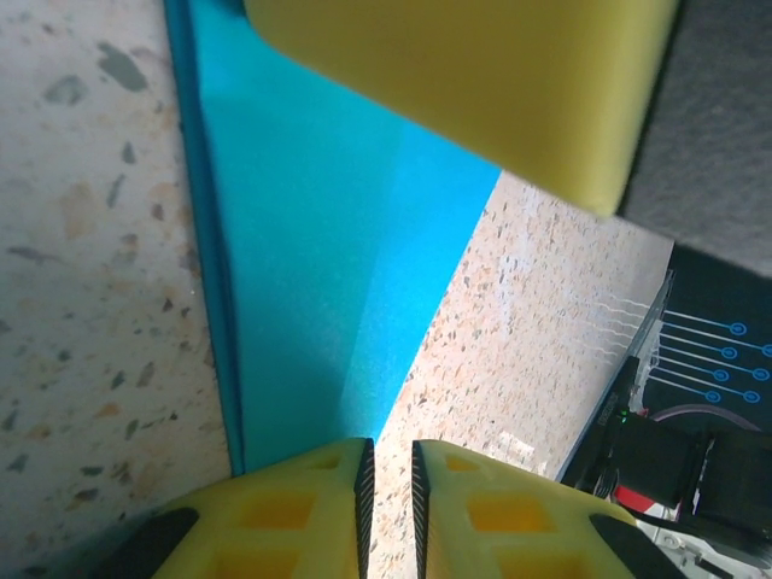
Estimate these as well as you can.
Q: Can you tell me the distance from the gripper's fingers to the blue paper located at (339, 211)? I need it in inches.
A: roughly 2.0 in
